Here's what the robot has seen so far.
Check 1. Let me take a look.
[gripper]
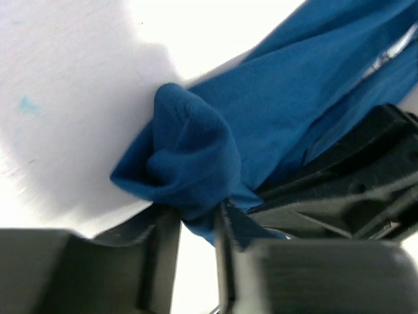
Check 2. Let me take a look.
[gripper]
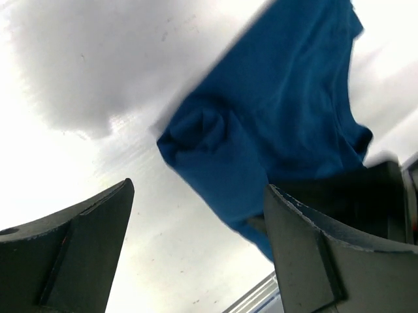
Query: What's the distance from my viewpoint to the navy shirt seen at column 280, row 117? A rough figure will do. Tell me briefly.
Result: Its depth is about 0.24m.
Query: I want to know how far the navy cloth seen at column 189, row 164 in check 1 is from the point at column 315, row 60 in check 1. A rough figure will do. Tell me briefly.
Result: 0.11m or so.
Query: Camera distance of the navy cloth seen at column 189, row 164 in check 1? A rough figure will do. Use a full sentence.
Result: The camera is 0.11m from the navy cloth seen at column 189, row 164 in check 1.
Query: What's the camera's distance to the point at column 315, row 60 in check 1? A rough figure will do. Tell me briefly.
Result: I'd say 0.16m.
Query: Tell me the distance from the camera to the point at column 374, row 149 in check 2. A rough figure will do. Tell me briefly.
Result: I'd estimate 0.36m.
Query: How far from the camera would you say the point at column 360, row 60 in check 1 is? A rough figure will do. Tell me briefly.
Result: Around 0.18m.
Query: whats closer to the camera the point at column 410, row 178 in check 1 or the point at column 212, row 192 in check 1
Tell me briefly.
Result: The point at column 212, row 192 in check 1 is closest.
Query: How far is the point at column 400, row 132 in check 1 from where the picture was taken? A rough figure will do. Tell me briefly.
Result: I'd say 0.16m.
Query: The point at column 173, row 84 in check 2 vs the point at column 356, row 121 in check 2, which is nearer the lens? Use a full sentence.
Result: The point at column 173, row 84 in check 2 is in front.
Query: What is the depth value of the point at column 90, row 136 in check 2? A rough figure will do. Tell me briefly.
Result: Around 0.17m.
